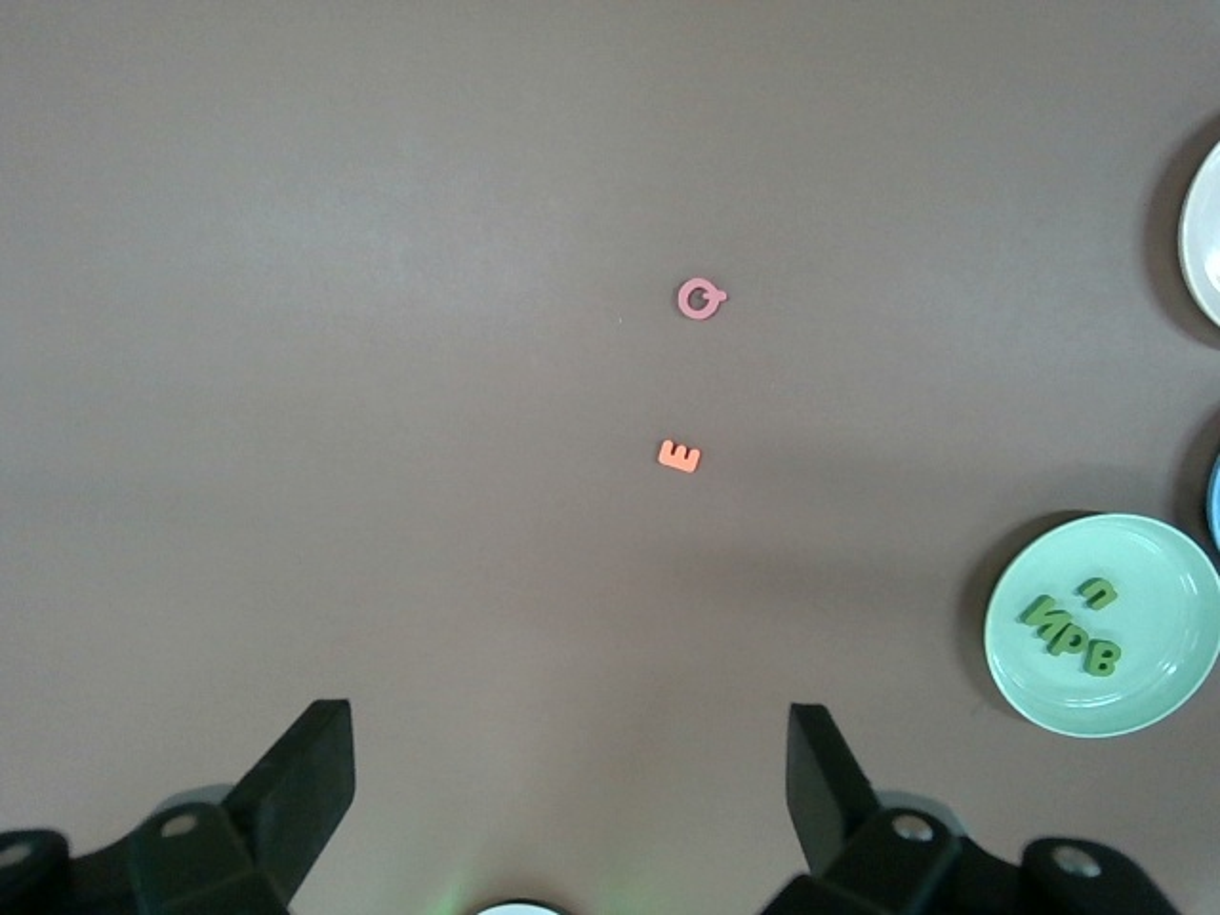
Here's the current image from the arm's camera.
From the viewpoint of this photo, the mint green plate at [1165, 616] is 24.9 in away.
